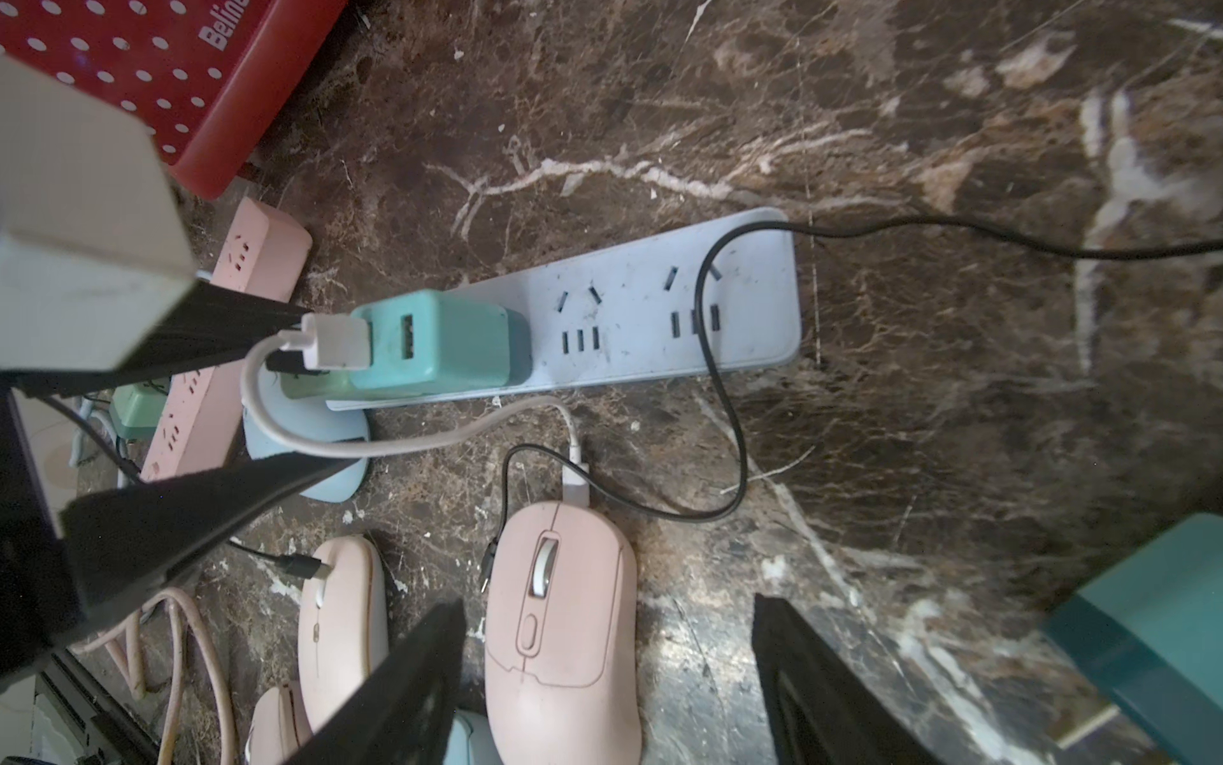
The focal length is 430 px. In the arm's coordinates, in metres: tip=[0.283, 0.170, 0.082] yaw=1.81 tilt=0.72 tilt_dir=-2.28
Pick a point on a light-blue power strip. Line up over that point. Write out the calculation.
Light-blue power strip: pixel (661, 312)
Going straight down, the gripper lands at: (700, 545)
Offset right in the image ≈ -0.004 m
Offset up in the image ≈ 0.076 m
Image right, in the arm's axes = (cos(yaw), sin(yaw)) = (cos(1.81), sin(1.81)) = (-0.237, 0.972)
Image up, in the arm's axes = (-sin(yaw), cos(yaw)) = (-0.972, -0.237)
Move = offset right × image right + offset up × image up = -0.004 × (-0.237, 0.972) + 0.076 × (-0.972, -0.237) = (-0.073, -0.022) m
New position = tip + move = (0.283, 0.170) + (-0.073, -0.022) = (0.210, 0.148) m
Length of the move = √((-0.073)² + (-0.022)²) = 0.076 m
Lined up already (within 0.02 m)? 0.076 ≥ 0.02, so no
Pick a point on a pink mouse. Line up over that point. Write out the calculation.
Pink mouse: pixel (562, 629)
Going straight down, the gripper lands at: (700, 545)
Offset right in the image ≈ -0.041 m
Offset up in the image ≈ -0.025 m
Image right, in the arm's axes = (cos(yaw), sin(yaw)) = (cos(1.81), sin(1.81)) = (-0.237, 0.972)
Image up, in the arm's axes = (-sin(yaw), cos(yaw)) = (-0.972, -0.237)
Move = offset right × image right + offset up × image up = -0.041 × (-0.237, 0.972) + (-0.025) × (-0.972, -0.237) = (0.034, -0.034) m
New position = tip + move = (0.283, 0.170) + (0.034, -0.034) = (0.317, 0.136) m
Length of the move = √(0.034² + (-0.034)²) = 0.048 m
Lined up already (within 0.02 m)? 0.048 ≥ 0.02, so no
